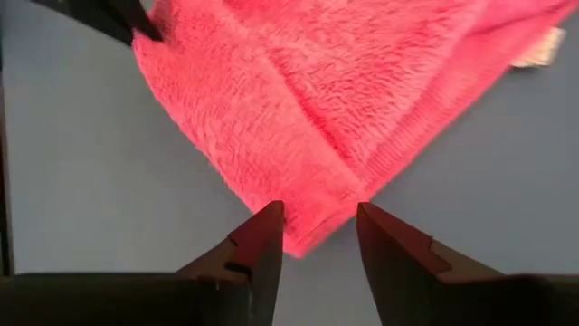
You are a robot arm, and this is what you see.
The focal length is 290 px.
### Determine the lateral and vertical displacement of the end effector required to align it with the bright pink terry towel at pixel (310, 89) in the end effector's frame. Tell me briefly.
Move 0.001 m to the left and 0.041 m up.

### how far ahead along the gripper direction is the bright pink terry towel at pixel (310, 89)
Tell me briefly.
About 0.041 m, forward only.

